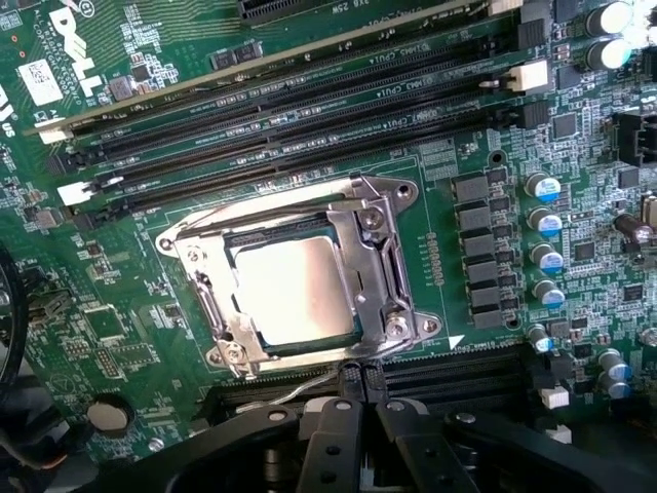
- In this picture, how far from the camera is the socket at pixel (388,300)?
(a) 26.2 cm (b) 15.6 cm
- b
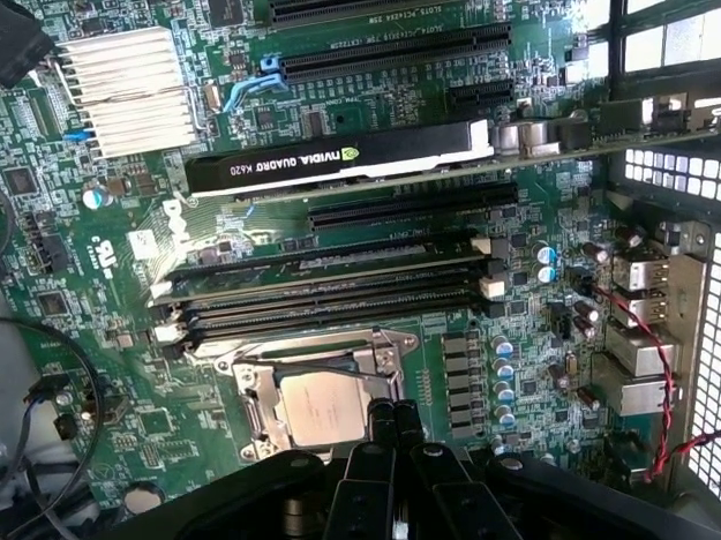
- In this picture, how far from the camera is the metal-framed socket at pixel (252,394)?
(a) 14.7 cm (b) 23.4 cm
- b
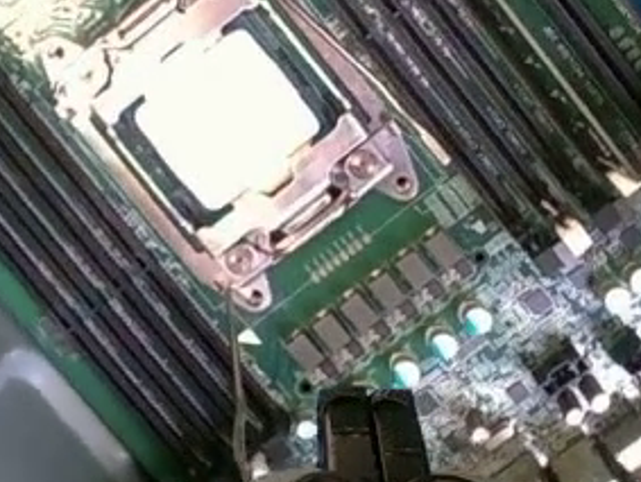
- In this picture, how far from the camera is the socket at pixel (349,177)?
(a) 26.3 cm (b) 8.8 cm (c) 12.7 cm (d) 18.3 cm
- a
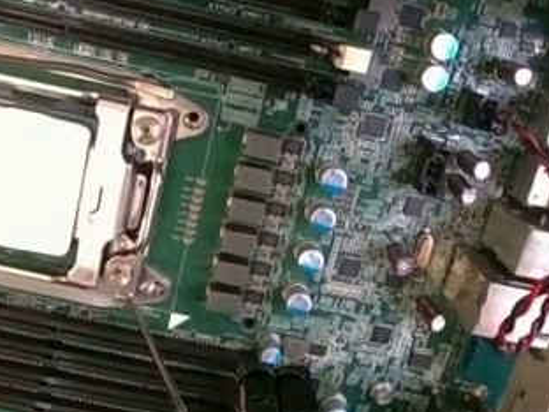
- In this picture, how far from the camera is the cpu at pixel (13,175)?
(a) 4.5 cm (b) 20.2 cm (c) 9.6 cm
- b
